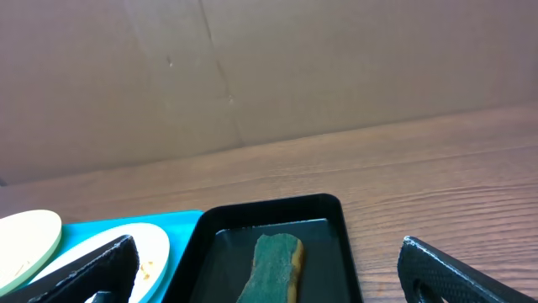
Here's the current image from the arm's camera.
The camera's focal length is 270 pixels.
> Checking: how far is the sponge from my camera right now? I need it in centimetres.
It's roughly 30.0cm from the lens.
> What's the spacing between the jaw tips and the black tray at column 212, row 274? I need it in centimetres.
I estimate 25.9cm.
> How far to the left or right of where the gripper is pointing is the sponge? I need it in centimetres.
Looks like 1.3cm to the right.
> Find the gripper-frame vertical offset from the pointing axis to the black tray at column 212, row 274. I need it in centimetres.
Move 19.5cm down.
